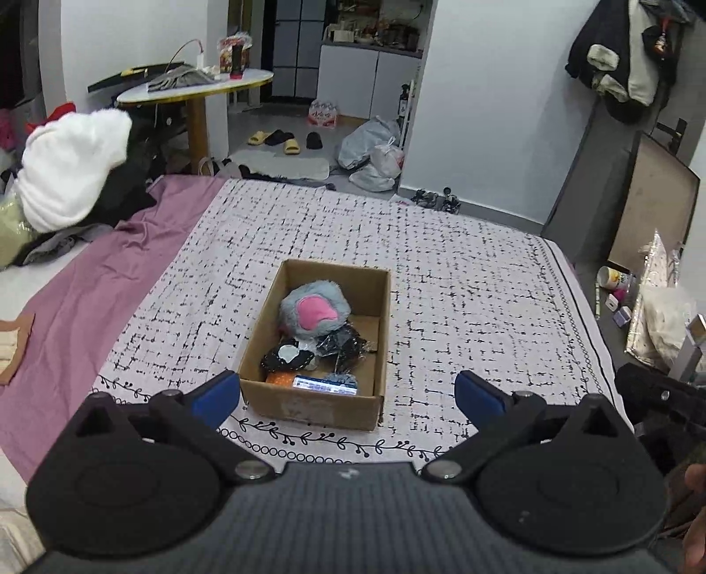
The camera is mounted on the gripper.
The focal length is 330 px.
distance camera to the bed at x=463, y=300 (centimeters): 58
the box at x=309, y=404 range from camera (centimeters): 32
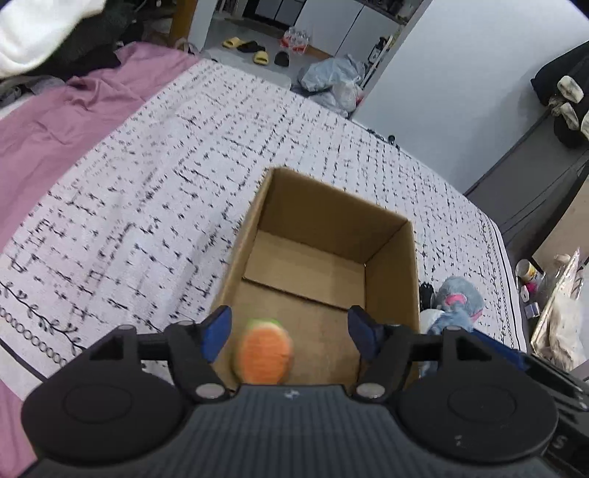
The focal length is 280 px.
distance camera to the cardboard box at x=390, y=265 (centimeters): 27
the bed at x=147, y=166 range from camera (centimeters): 30
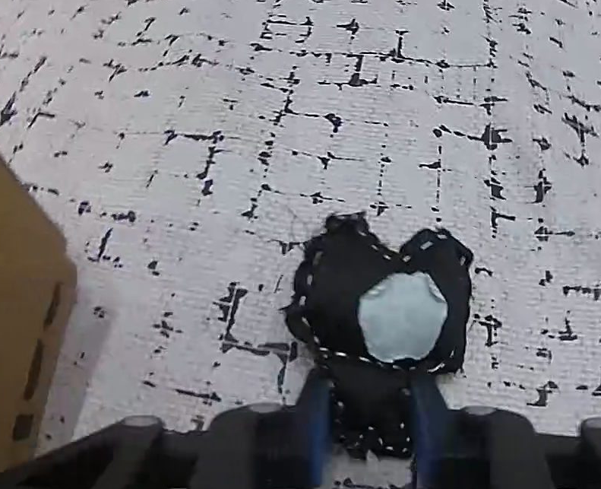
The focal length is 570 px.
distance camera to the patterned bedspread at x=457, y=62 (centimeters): 24
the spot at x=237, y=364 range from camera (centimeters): 17
